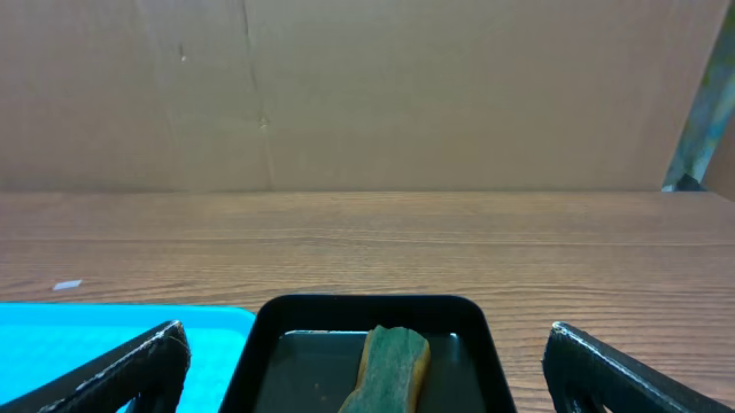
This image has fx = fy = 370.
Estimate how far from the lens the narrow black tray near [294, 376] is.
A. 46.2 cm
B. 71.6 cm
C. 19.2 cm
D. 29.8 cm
D.

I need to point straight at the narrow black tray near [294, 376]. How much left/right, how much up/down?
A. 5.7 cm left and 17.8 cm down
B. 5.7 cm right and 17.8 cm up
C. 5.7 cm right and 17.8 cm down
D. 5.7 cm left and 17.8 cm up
A.

